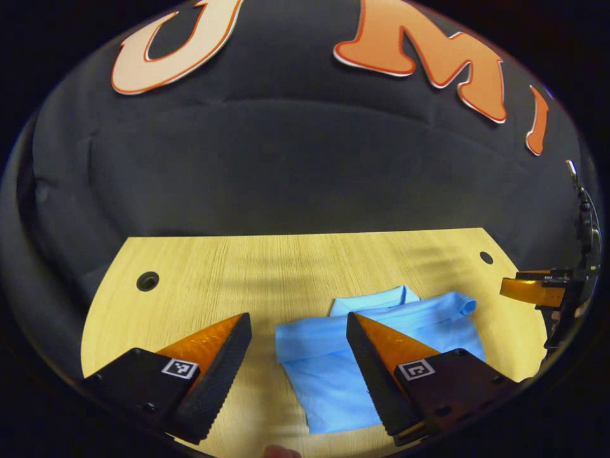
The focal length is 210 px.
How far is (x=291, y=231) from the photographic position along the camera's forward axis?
0.46 meters

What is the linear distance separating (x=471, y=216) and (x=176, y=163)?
749 millimetres

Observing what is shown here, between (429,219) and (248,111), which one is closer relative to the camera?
(248,111)

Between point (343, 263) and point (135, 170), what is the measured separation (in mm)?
464

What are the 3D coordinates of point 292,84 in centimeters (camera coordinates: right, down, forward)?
(-1.4, -21.3, 20.1)

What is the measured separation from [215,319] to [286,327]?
11.9 centimetres

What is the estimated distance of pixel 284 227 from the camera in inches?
17.41

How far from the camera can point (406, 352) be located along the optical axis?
0.255 feet

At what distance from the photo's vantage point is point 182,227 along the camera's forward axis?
410mm

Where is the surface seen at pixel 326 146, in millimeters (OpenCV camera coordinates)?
(33, -142, 285)

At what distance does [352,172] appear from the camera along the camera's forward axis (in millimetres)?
330

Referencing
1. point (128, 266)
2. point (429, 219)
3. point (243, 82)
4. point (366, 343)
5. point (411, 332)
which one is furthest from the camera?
point (429, 219)

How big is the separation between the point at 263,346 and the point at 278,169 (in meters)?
0.31

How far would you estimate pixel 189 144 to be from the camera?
25.4 cm

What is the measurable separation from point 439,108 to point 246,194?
38.0cm

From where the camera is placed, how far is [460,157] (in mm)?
293

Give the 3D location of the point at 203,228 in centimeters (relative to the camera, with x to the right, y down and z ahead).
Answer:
(-23.0, -0.3, 41.8)

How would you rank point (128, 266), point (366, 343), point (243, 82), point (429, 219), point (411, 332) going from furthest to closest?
point (429, 219)
point (128, 266)
point (411, 332)
point (243, 82)
point (366, 343)

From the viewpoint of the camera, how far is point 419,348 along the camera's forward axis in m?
0.08

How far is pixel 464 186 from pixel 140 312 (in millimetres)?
743

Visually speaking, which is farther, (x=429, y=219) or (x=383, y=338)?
(x=429, y=219)

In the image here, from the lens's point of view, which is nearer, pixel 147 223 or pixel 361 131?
pixel 361 131

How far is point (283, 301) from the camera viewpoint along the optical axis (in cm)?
31.8
